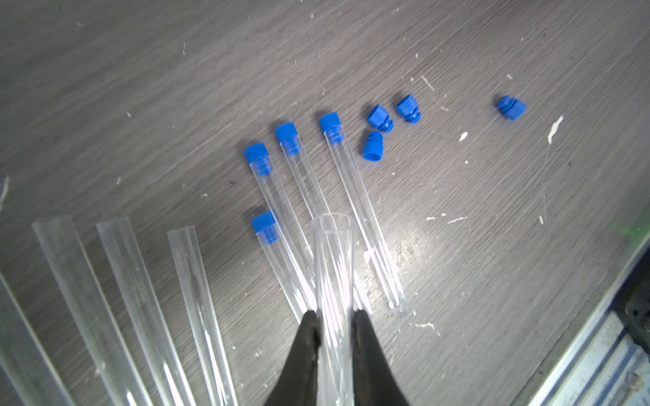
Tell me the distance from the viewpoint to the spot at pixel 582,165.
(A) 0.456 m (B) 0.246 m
(B) 0.246 m
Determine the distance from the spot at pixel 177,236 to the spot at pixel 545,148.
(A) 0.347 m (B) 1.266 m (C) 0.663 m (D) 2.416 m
(A) 0.347 m
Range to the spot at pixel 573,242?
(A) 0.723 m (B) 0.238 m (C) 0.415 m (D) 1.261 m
(B) 0.238 m
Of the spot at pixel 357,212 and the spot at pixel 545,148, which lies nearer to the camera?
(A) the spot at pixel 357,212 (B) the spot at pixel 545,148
(A) the spot at pixel 357,212
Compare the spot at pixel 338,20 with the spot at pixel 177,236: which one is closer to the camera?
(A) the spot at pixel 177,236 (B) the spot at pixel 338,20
(A) the spot at pixel 177,236
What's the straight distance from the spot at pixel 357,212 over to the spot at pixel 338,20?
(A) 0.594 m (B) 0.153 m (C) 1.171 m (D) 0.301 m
(B) 0.153 m
